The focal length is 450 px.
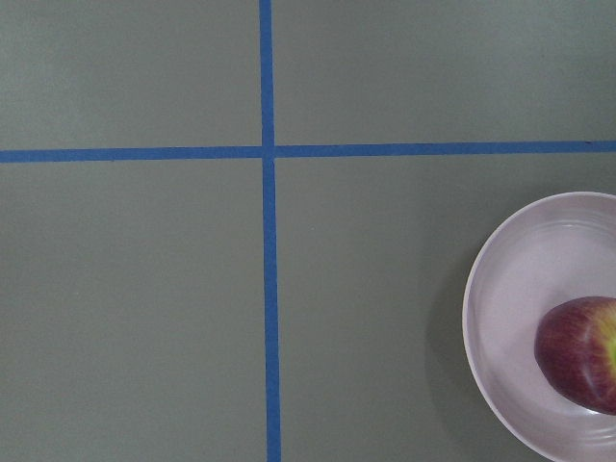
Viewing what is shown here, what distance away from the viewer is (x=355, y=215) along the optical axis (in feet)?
1.20

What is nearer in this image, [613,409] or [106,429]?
[613,409]

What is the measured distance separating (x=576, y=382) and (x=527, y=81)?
24.9 centimetres

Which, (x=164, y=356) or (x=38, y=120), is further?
(x=38, y=120)

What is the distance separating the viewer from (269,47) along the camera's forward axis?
384 millimetres

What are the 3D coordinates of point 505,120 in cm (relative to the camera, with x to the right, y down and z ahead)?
(16.9, -9.6, 38.1)

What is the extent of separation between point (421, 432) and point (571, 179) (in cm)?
24.2

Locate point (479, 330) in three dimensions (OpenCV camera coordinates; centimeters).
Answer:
(13.4, 7.6, 34.8)

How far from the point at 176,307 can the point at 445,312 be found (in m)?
0.21

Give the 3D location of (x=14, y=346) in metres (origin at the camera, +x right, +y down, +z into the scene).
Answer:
(-0.226, 0.088, 0.343)

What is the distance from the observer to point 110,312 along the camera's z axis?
0.35 metres

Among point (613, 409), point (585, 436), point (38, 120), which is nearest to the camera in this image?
point (613, 409)

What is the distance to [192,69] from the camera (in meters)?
0.38

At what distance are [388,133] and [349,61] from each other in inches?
2.83

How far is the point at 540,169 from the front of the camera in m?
0.38

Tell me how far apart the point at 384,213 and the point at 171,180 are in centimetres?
17.6

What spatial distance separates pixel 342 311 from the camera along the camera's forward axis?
354 millimetres

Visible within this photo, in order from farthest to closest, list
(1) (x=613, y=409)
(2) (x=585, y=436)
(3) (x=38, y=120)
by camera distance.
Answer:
(3) (x=38, y=120), (2) (x=585, y=436), (1) (x=613, y=409)

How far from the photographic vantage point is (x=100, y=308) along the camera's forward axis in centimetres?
34.9

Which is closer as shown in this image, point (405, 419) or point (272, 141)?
point (405, 419)

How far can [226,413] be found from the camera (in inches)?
13.42

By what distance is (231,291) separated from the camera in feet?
1.16

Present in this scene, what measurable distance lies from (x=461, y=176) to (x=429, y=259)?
75mm
